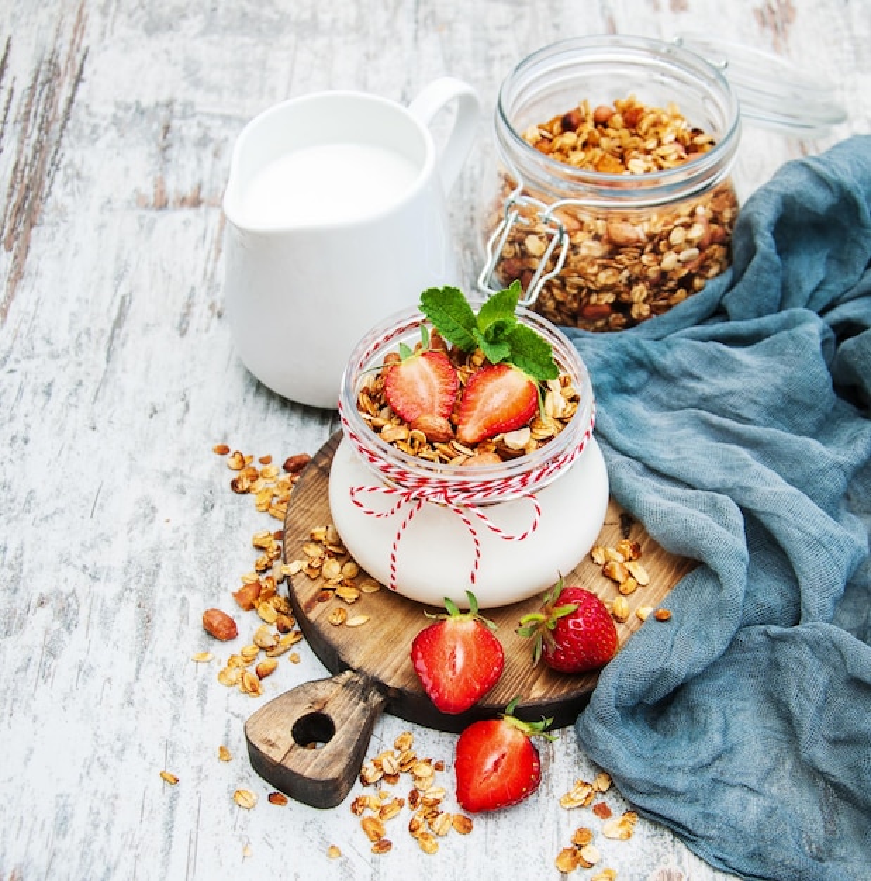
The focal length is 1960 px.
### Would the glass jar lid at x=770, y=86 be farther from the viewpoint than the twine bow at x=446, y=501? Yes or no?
Yes

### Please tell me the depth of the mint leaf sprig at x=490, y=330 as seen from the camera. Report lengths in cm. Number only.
70.4

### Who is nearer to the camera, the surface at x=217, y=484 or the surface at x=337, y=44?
surface at x=217, y=484

